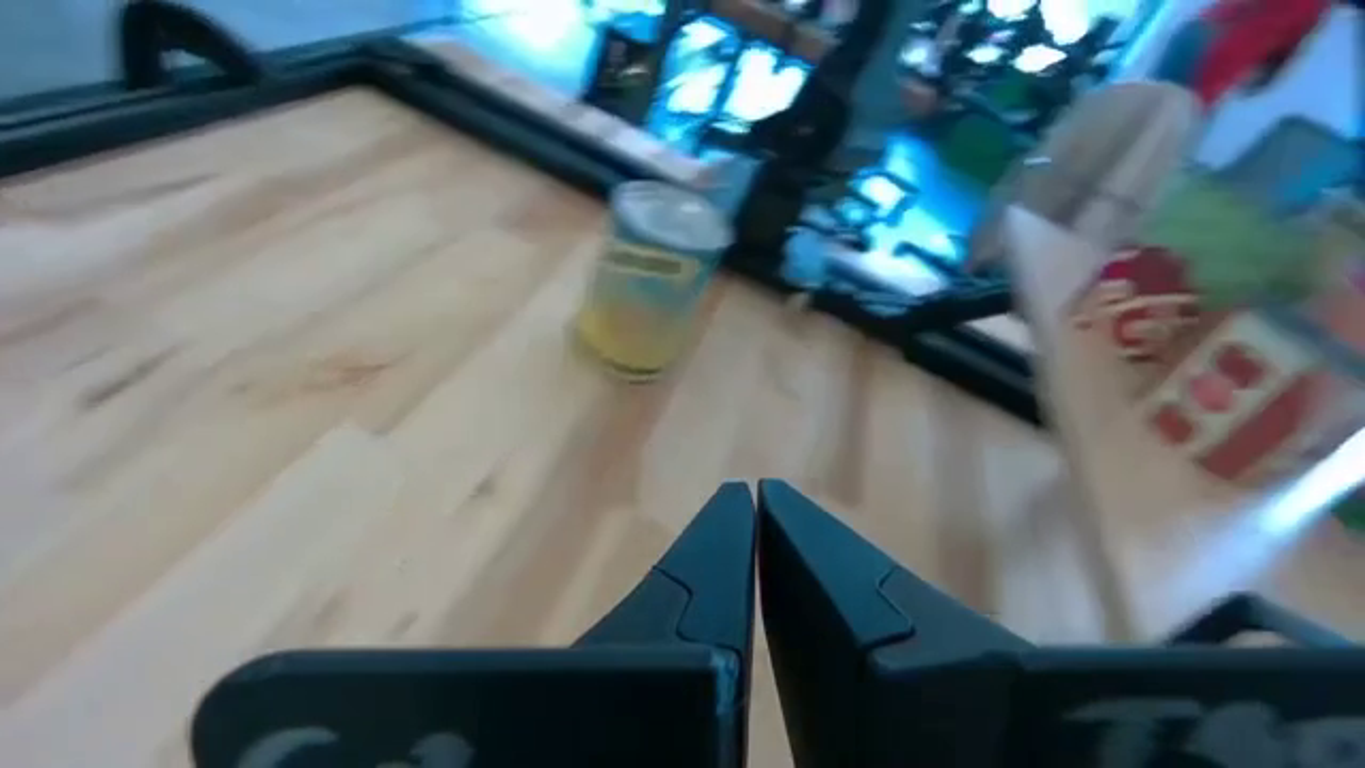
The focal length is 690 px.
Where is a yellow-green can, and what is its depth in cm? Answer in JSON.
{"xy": [670, 235], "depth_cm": 36.9}
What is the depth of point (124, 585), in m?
0.237
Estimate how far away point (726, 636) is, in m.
0.060
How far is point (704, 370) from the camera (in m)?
0.459
